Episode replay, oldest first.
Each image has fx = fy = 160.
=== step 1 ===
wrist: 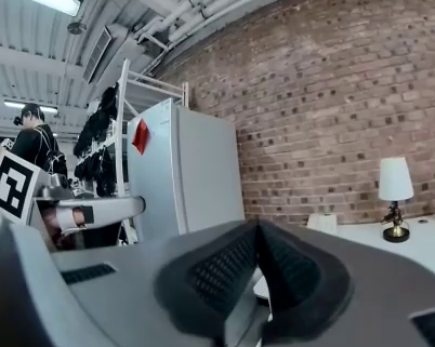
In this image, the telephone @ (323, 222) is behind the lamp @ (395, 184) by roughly 391 mm.
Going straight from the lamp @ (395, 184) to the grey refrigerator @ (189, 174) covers 959 mm.
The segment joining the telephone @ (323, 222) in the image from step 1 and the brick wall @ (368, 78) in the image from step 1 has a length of 942 mm.
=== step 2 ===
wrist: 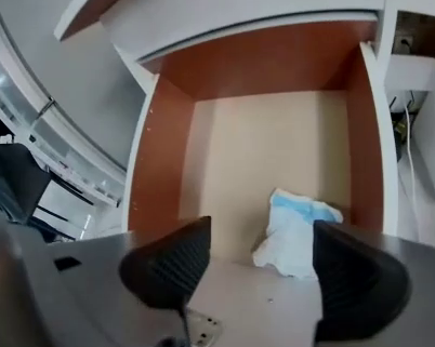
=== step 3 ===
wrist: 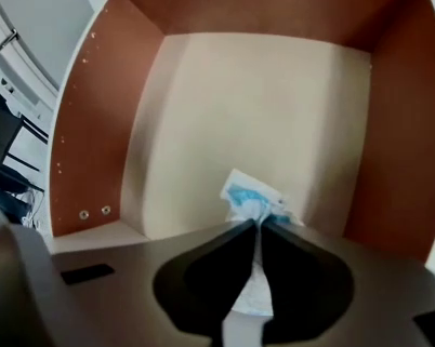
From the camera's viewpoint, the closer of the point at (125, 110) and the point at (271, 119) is the point at (271, 119).
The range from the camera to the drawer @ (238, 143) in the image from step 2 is 261 mm.
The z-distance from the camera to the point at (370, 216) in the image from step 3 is 95 mm.
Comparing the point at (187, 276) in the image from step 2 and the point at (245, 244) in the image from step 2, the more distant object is the point at (245, 244) in the image from step 2.
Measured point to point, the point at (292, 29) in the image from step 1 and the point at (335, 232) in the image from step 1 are 1450 mm apart.
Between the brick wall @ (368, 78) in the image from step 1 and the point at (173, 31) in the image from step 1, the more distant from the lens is the point at (173, 31) in the image from step 1.
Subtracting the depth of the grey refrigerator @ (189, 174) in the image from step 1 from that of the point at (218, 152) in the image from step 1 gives 173 mm.
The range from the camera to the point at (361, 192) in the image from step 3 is 116 mm.
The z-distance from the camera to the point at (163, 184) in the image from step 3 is 200 mm.
